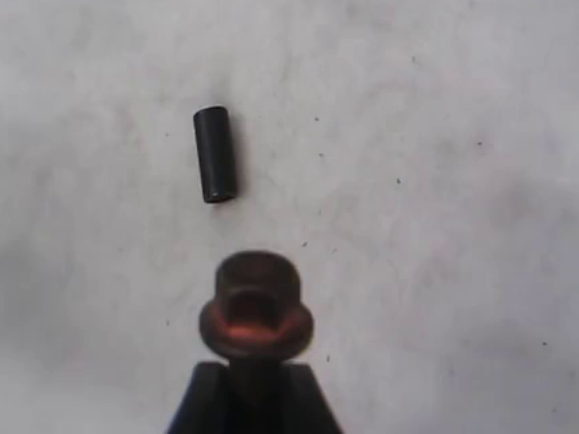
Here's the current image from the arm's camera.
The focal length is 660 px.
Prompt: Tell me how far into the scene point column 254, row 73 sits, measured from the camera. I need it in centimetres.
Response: 27.9 cm

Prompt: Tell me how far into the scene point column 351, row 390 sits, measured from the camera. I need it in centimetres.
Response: 26.8 cm

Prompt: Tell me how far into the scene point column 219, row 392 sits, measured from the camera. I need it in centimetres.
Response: 10.6 cm

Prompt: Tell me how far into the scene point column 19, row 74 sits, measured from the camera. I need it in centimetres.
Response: 29.1 cm

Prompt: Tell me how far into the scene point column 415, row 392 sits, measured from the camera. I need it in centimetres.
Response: 26.4 cm

